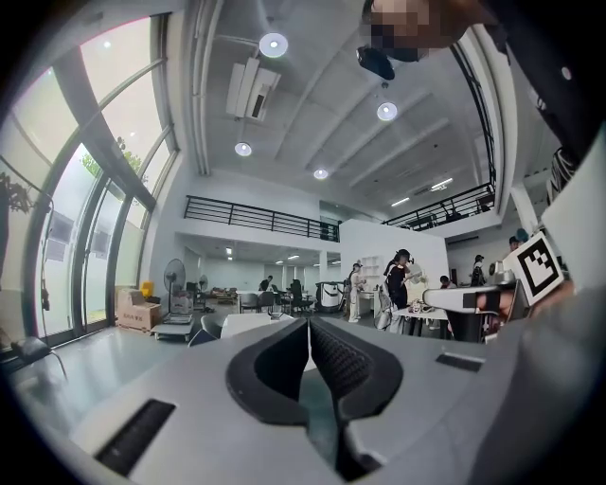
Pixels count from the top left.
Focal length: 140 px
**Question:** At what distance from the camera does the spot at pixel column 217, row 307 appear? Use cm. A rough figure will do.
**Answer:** 515 cm.

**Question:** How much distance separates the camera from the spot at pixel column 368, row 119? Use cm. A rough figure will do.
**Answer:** 364 cm.

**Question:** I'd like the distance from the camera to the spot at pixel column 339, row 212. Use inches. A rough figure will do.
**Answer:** 322 in.

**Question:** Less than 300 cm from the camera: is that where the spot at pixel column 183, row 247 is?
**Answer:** No.

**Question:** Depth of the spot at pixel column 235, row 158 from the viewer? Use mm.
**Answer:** 4910 mm.

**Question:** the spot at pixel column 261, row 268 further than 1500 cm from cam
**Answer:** No.

